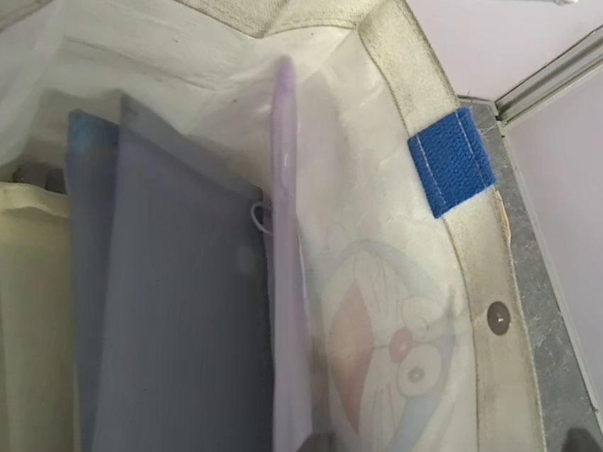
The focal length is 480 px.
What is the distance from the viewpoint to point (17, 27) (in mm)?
168

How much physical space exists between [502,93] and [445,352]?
0.50 meters

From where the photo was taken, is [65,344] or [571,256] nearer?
[65,344]

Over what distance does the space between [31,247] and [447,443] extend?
0.631 feet

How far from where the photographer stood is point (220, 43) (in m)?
0.20

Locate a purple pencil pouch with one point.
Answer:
(281, 183)

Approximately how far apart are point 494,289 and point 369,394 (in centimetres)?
9.6

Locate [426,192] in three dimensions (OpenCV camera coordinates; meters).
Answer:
(0.060, -0.015, 0.225)

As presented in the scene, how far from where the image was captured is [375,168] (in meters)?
0.24

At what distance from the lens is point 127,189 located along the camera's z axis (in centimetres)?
23.5

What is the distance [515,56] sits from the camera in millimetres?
523

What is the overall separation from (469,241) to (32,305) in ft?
0.60

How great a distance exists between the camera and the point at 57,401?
0.755 ft

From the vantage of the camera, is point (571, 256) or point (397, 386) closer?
point (397, 386)

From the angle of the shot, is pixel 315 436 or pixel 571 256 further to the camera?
pixel 571 256

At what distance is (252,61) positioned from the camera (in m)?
0.22

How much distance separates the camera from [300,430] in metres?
0.22

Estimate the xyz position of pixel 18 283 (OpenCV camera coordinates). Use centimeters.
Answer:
(-10.8, 2.0, 23.7)
